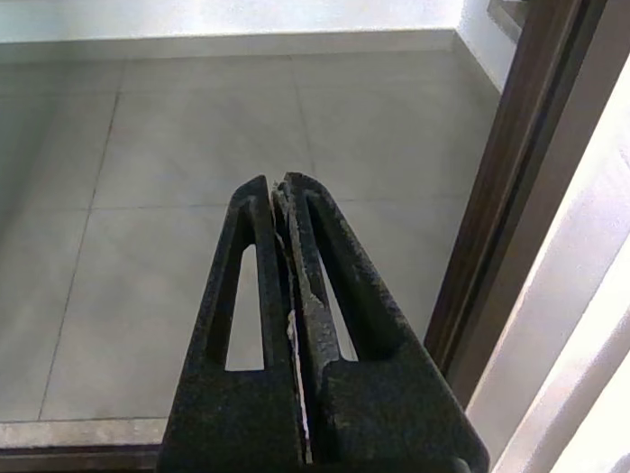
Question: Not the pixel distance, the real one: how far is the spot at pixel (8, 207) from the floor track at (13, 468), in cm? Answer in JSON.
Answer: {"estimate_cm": 62.6}

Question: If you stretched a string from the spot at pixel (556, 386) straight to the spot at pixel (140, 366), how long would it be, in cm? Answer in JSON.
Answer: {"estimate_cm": 69.1}

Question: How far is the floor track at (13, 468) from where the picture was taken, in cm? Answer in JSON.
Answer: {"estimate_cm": 90.6}

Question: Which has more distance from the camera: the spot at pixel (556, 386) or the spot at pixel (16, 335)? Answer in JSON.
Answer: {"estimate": "spot at pixel (16, 335)"}

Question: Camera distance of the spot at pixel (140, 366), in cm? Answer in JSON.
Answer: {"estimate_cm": 105.4}

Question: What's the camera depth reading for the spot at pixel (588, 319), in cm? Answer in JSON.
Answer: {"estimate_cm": 63.3}

